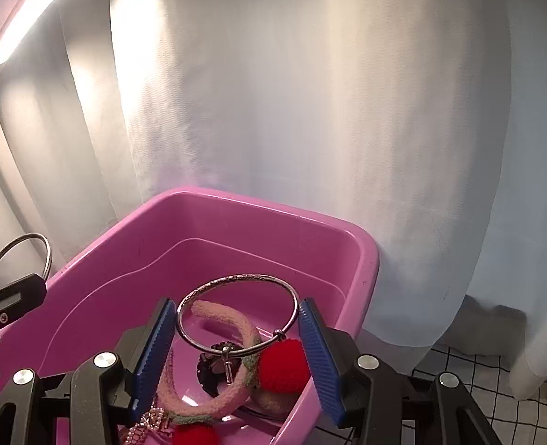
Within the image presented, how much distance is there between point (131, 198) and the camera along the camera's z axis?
16.47 inches

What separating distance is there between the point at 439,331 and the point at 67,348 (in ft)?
1.286

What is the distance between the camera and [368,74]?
16.8 cm

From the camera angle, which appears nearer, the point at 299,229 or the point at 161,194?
the point at 299,229

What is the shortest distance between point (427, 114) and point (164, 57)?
0.218m

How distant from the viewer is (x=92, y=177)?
43.2cm

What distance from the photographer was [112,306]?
0.887ft

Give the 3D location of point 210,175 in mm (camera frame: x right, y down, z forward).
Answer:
(-68, -51, 307)

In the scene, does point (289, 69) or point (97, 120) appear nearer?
point (289, 69)

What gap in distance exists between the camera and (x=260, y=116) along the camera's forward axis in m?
0.294

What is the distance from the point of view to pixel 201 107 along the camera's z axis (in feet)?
0.841

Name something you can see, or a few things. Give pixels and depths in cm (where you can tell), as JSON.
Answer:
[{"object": "small charm", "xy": [229, 365], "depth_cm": 28.6}, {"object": "black grid", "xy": [472, 384]}]

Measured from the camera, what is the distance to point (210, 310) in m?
0.337

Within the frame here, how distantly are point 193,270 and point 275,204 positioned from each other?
0.525ft

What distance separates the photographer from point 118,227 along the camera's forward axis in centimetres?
27.0

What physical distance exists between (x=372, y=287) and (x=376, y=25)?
6.87 inches

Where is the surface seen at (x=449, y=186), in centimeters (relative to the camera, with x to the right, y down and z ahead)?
(11.5, -2.4, 16.2)

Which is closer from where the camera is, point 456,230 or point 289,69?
point 456,230
